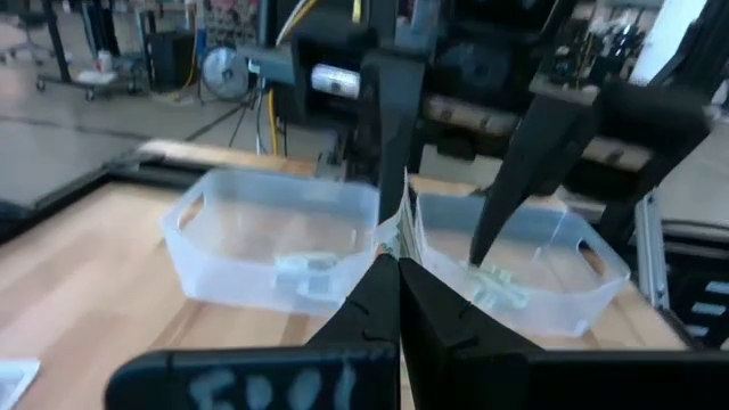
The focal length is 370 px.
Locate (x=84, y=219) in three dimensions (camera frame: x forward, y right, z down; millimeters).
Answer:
(442, -342, 13)

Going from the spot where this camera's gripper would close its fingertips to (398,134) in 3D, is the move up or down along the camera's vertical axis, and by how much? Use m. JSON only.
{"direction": "up", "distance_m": 0.050}

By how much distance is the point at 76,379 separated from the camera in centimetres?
26.8

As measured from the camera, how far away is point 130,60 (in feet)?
12.172

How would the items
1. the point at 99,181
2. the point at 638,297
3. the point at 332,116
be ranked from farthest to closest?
the point at 99,181 → the point at 638,297 → the point at 332,116

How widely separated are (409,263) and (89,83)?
4400 millimetres

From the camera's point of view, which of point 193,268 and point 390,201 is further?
point 193,268

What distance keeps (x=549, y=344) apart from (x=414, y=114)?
30.6 cm

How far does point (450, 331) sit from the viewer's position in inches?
2.54

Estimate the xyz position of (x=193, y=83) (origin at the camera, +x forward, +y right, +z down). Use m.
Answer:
(3.771, -1.795, -1.281)

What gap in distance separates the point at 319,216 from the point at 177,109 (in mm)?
3506

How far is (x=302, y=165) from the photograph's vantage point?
0.656m

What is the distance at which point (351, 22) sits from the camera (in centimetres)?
17.9

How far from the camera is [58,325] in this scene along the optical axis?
12.10 inches

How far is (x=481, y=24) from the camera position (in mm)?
166

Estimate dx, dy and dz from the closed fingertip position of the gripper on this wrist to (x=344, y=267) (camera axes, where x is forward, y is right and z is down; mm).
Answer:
(216, -30, 33)

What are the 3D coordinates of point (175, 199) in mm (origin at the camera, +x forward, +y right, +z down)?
(507, -265, -11)

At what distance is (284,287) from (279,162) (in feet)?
1.186

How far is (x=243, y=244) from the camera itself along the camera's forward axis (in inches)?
17.13

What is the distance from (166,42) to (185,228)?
3866mm

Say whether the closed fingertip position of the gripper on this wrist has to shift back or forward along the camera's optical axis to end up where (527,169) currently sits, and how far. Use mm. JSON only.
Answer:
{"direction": "forward", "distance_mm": 37}

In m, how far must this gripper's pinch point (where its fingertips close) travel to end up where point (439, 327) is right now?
0.043

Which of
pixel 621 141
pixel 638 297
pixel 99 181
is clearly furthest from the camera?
pixel 99 181

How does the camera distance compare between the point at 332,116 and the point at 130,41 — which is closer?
the point at 332,116

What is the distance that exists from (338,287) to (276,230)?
0.163m

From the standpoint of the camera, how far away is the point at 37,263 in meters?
0.367

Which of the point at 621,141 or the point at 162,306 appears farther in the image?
the point at 162,306
